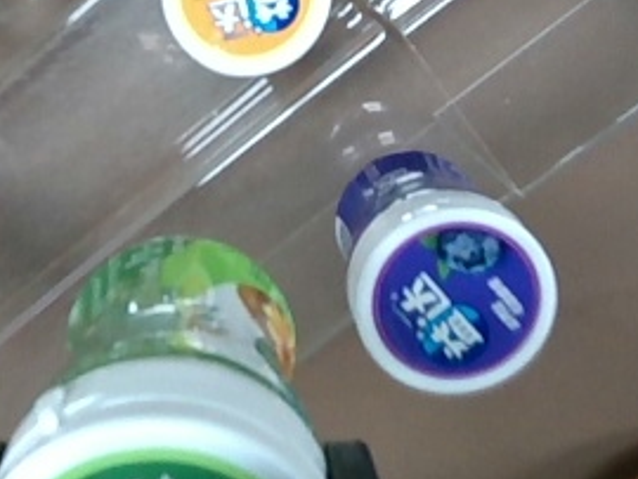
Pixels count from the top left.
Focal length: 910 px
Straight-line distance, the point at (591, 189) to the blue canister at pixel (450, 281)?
260 millimetres
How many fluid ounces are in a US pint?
There are 16 fluid ounces in a US pint.
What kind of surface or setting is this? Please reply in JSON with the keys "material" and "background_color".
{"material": "clear, see-through plastic or similar", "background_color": "brown"}
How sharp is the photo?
Somewhat soft and blurry
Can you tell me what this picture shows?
It shows three small containers with white-rimmed lids, one with orange, one with purple and one with green labeling, among clear panels over a brown background.
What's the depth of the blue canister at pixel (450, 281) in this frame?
251 millimetres
